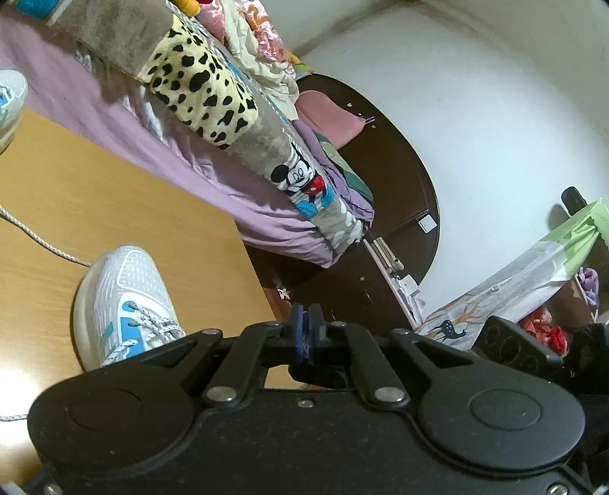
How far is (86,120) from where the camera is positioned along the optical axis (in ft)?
1.039

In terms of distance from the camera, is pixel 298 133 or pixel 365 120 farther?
pixel 365 120

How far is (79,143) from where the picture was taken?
28.7 cm

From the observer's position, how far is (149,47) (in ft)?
1.011

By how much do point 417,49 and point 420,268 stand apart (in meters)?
1.825

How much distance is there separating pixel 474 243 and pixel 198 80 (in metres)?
1.536

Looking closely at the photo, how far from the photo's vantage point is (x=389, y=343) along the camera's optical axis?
0.091 meters

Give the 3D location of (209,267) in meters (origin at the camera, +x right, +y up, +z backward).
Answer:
(-0.154, -0.034, -0.440)

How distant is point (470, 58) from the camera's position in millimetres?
1616

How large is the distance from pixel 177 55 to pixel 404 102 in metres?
1.825

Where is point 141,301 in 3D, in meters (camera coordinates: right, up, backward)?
(-0.133, -0.045, -0.200)

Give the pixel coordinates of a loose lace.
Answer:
(38, 240)

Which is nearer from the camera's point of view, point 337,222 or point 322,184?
point 322,184

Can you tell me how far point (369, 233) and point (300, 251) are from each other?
1.663 feet

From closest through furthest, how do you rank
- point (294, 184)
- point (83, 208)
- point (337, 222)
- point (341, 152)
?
point (83, 208) < point (294, 184) < point (337, 222) < point (341, 152)

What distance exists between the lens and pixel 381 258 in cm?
137.3

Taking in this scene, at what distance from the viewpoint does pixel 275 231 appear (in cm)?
91.5

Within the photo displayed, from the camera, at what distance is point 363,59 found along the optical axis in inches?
78.68
